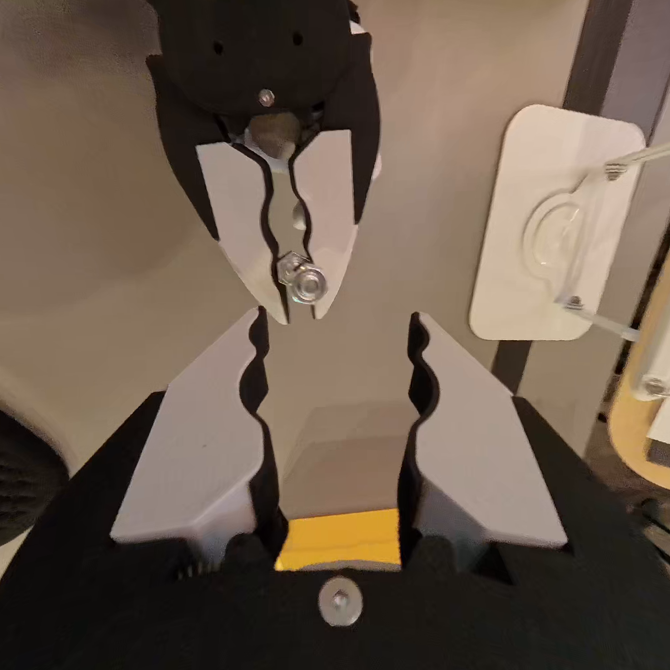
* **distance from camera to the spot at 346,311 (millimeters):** 362
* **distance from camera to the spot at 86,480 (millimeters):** 69
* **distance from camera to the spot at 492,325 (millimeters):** 404
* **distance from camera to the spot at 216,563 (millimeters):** 66
